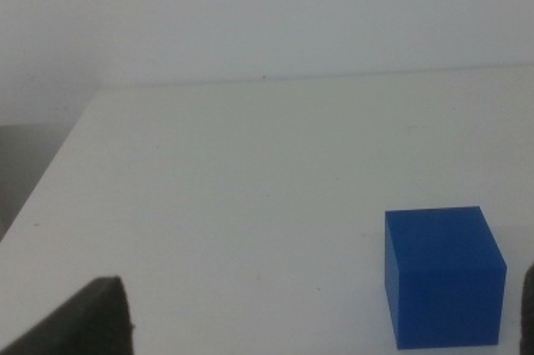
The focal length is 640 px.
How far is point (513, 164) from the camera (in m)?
0.472
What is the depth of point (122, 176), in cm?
48.7
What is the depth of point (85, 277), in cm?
38.6
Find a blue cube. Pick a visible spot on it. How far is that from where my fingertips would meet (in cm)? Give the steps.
Where the fingertips would meet: at (331, 318), depth ≈ 11.9 cm
Blue cube: at (445, 266), depth ≈ 29.4 cm
Forward = object depth - fingertip depth = 29.4 - 11.9 = 17.5 cm
Right of the fingertips ≈ 5.8 cm
Down from the fingertips ≈ 2.1 cm
Straight-line distance = √(forward² + right² + down²) = √(17.5² + 5.8² + 2.1²) = 18.6 cm
